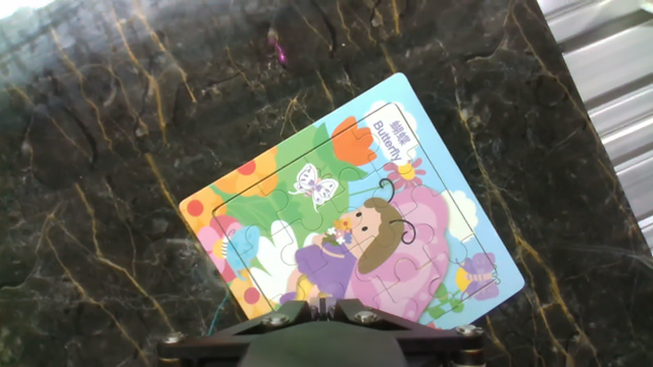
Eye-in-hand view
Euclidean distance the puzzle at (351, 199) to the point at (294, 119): 56 millimetres
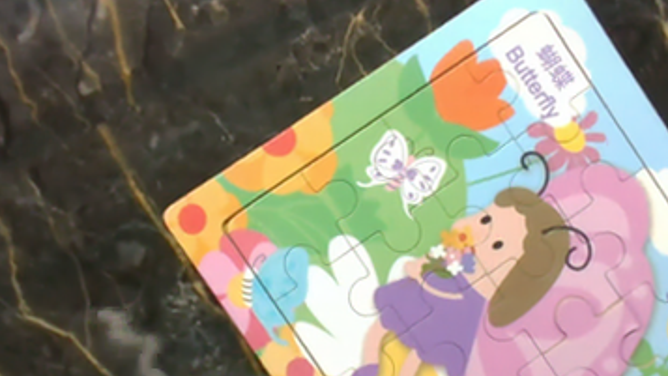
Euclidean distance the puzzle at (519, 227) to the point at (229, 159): 94 millimetres
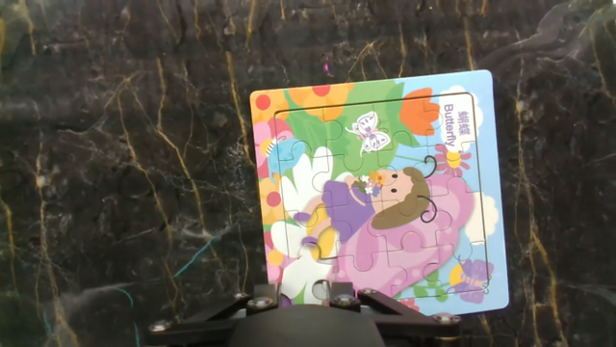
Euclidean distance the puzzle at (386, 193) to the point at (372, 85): 66 millimetres
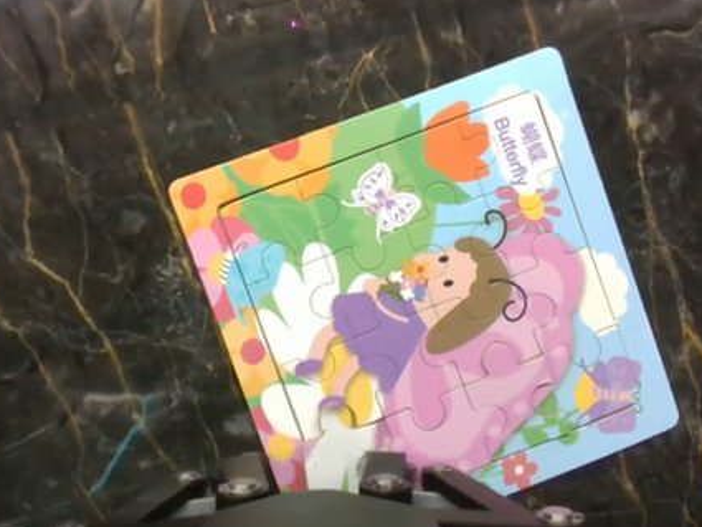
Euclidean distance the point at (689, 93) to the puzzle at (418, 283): 124 millimetres
